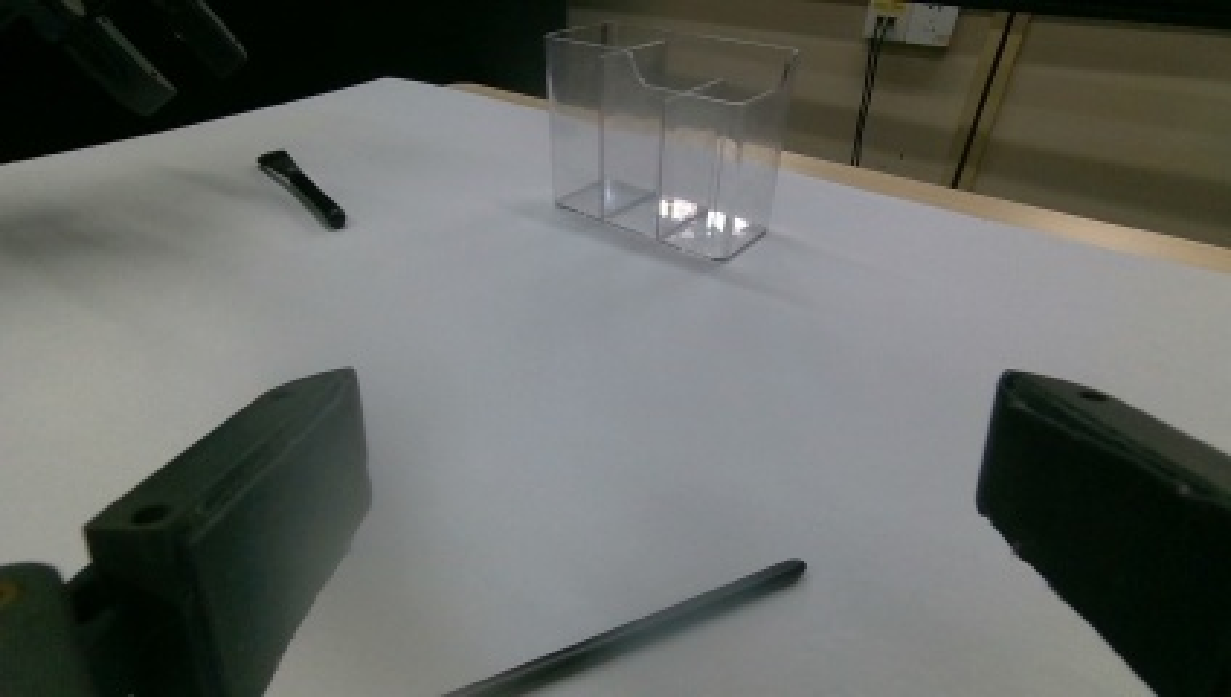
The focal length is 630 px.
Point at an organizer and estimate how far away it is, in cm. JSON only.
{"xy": [669, 100], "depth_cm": 31.2}
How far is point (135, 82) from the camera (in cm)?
30.1
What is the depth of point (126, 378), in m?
0.26
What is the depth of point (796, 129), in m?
1.50
